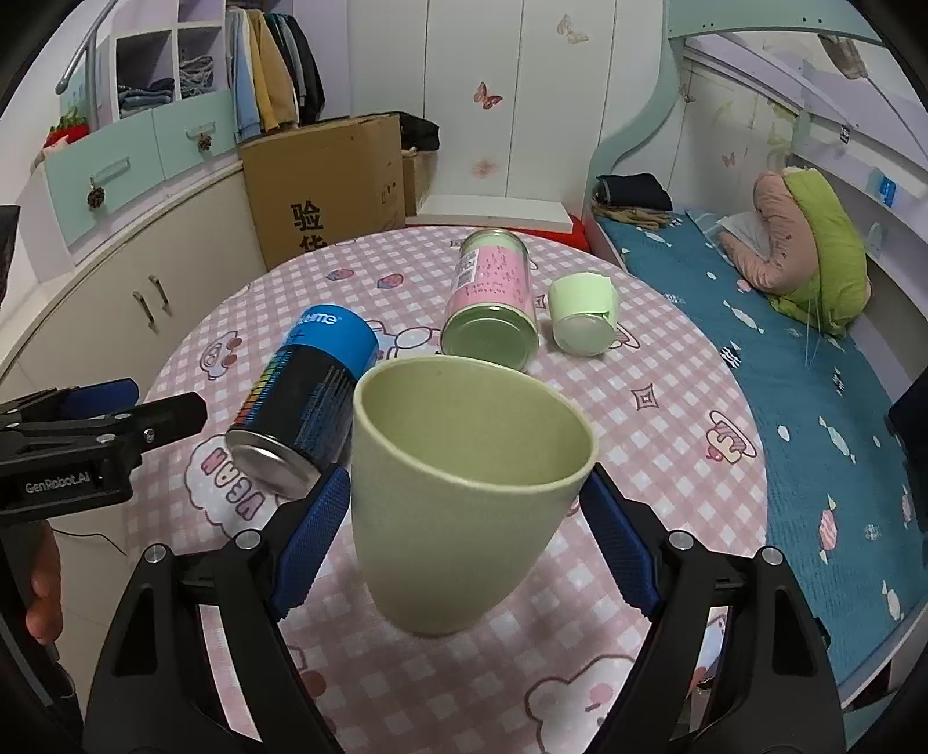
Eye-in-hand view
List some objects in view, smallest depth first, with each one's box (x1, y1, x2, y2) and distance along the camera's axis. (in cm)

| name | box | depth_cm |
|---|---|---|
| black and blue can | [226, 304, 378, 499] | 16.1 |
| pink can | [441, 229, 538, 371] | 22.4 |
| cardboard box | [241, 115, 405, 270] | 87.4 |
| folded dark cloth | [593, 173, 673, 212] | 119.8 |
| cardboard box | [403, 151, 438, 217] | 128.3 |

